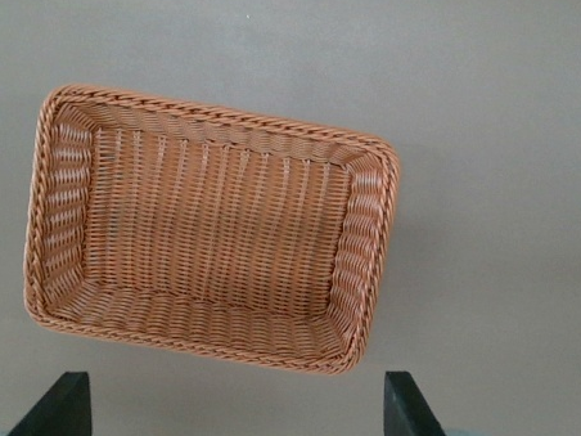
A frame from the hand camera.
How far is it, along the gripper's heading, from the fingertips to the brown wicker basket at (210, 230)? Answer in inches. Tell me briefly.
Something like 14.7 inches.
how much left or right till im lined up with the brown wicker basket
Answer in inches. Tell me briefly.
Maybe 2.2 inches to the left.
